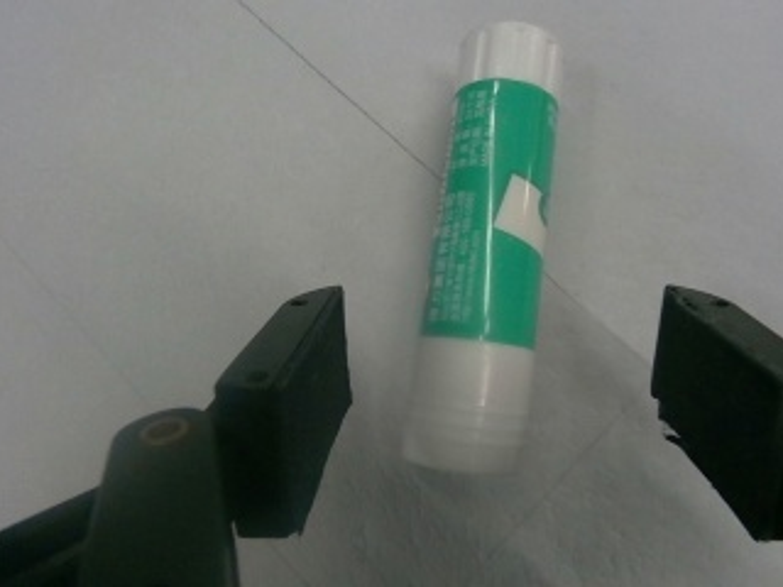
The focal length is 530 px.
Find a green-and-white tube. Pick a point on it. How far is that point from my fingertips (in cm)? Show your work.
Where the fingertips would meet: at (496, 324), depth ≈ 11.2 cm
Green-and-white tube: at (475, 365), depth ≈ 10.3 cm
Ahead = object depth − fingertip depth = 10.3 − 11.2 = -0.9 cm
Right of the fingertips ≈ -0.5 cm
Down from the fingertips ≈ 0.8 cm
Total distance = √(ahead² + right² + down²) = √((-0.9)² + (-0.5)² + 0.8²) = 1.3 cm
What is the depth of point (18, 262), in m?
0.14
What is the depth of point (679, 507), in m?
0.12
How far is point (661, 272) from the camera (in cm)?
13.0
